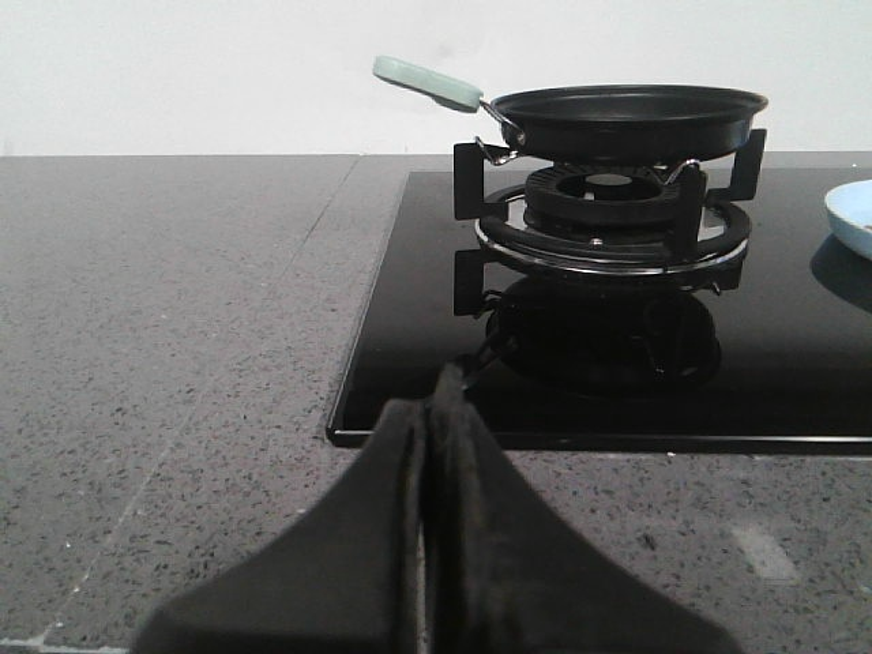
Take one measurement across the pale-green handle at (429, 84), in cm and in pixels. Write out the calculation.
Actual size ≈ 6.1 cm
Endpoints: (374, 65), (478, 101)
Size in the image = √((478 - 374)² + (101 - 65)²) = 110 px
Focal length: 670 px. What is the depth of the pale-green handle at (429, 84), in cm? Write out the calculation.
Distance = focal length · actual size / size in the image = 670 · 6.1 / 110 = 37.2 cm
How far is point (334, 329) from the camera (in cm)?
34.0
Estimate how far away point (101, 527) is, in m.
0.214
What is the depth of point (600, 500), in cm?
22.1
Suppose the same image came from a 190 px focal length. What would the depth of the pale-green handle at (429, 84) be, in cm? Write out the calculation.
Distance = focal length · actual size / size in the image = 190 · 6.1 / 110 = 10.5 cm
